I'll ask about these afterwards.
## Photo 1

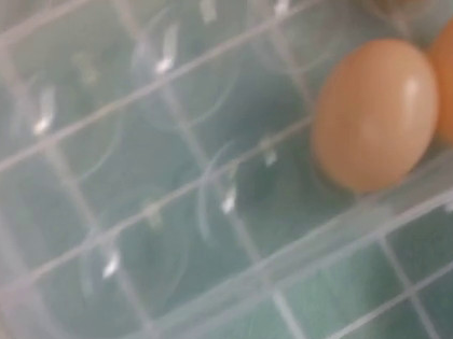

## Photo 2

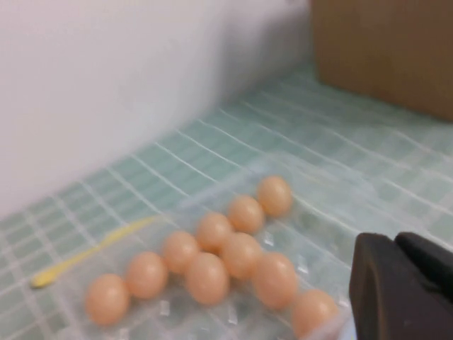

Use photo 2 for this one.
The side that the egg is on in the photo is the left.
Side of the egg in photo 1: right.
